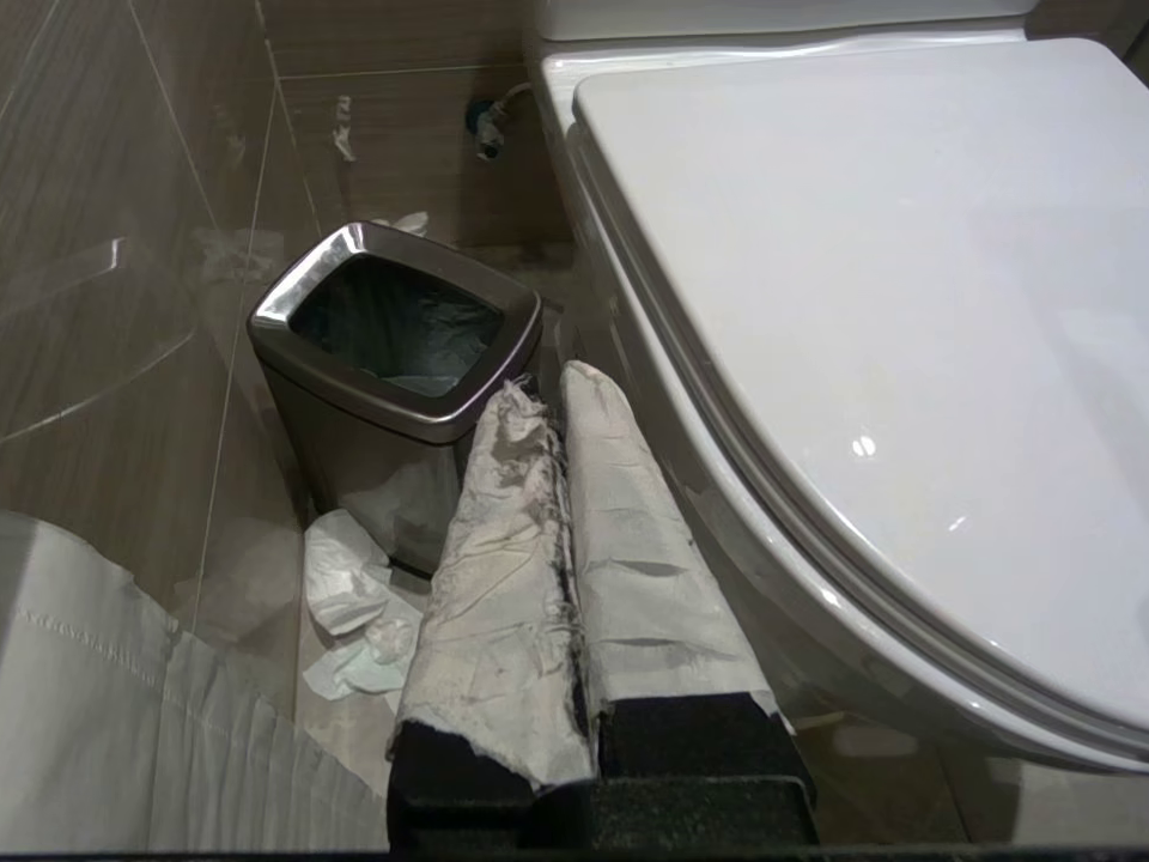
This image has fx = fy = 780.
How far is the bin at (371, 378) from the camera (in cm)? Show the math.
Real span ≈ 27.7 cm
Opposite edges: (315, 502), (433, 243)
Span in the image = √((433 - 315)² + (502 - 243)²) = 285 px
Depth = focal length · real span / span in the image = 780 · 27.7 / 285 = 75.8 cm
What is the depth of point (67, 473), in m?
0.34
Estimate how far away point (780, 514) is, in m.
0.38
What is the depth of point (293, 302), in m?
0.64
